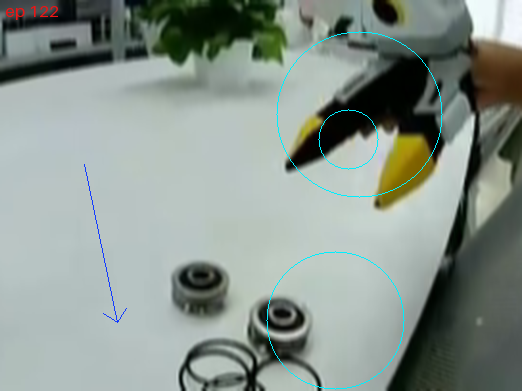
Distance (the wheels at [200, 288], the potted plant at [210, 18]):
75.4 cm
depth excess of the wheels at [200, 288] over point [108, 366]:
5.3 cm
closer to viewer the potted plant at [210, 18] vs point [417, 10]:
point [417, 10]
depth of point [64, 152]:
52.7 cm
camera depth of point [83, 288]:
28.3 cm
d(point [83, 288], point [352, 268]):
22.6 cm
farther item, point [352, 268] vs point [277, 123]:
point [277, 123]
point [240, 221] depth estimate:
40.1 cm
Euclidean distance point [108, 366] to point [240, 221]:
21.0 cm
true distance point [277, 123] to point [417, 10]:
49.5 cm
